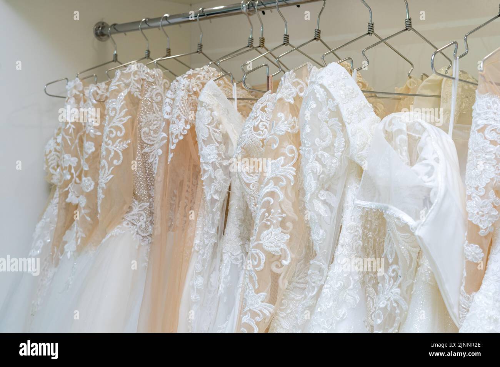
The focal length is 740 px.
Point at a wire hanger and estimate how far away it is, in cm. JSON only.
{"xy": [198, 47], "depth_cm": 197.2}
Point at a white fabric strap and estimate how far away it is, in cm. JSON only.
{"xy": [454, 94], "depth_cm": 152.6}
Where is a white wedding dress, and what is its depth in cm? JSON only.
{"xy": [125, 245], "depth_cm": 184.8}
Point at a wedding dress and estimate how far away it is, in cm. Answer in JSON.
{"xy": [333, 199], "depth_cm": 153.6}
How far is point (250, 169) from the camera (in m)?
1.639
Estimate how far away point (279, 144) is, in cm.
156.4
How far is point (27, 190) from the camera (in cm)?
210.9
